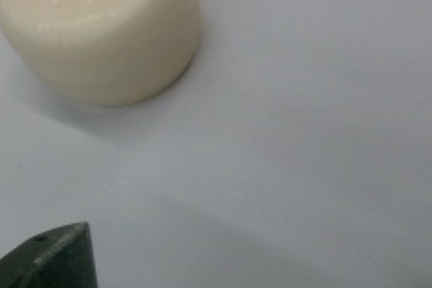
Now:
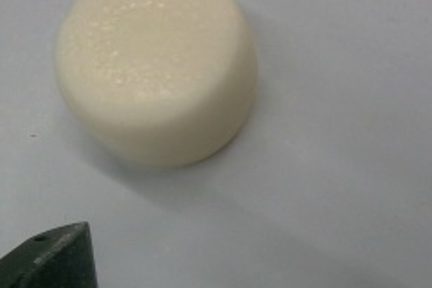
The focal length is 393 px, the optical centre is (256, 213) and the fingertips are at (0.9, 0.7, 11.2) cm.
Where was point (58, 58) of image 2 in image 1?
out of view
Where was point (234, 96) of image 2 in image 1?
[173, 12]
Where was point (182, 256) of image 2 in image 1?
[137, 189]
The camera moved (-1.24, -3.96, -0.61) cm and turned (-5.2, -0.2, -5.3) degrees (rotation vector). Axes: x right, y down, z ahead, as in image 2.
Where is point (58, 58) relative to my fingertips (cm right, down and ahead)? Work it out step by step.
In image 1: out of view, so can't triangulate
Estimated depth ≈ 12.2 cm
Right of the camera = (x - centre x) * depth / focal length = (58 - 256) * 12.2 / 393 = -6.1 cm
Down from the camera = (y - centre y) * depth / focal length = (58 - 213) * 12.2 / 393 = -4.8 cm
From the fingertips = (right, down, depth) - fingertips = (-6.1, -4.8, 12.2) - (0.9, 0.7, 11.2) = (-7.0, -5.5, 1.0) cm
Between the fingers? no
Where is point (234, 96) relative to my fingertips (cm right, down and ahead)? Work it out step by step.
In image 1: (173, 12)
Lens distortion: small
Corrected for the turn = (173, 12) rotated by (5.2, 0.2, 5.3) degrees = (192, -42)
Parallax in y = -42 - 96 = -138 px
Pixels from centre = -42 - 213 = -255 px
Depth = (focal length * move down - pixels from centre * move ahead) / parallax = (393 * (-3.96) - (-255) * (-0.61)) / (-138) = (-1556.28 - 155.55) / (-138) = -1711.83 / (-138) = 12.4 cm
Right of the camera = (x - centre x) * depth / focal length = (234 - 256) * 12.4 / 393 = -0.7 cm
Down from the camera = (y - centre y) * depth / focal length = (96 - 213) * 12.4 / 393 = -3.7 cm
From the fingertips = (right, down, depth) - fingertips = (-0.7, -3.7, 12.4) - (0.9, 0.7, 11.2) = (-1.6, -4.4, 1.2) cm
Between the fingers? no
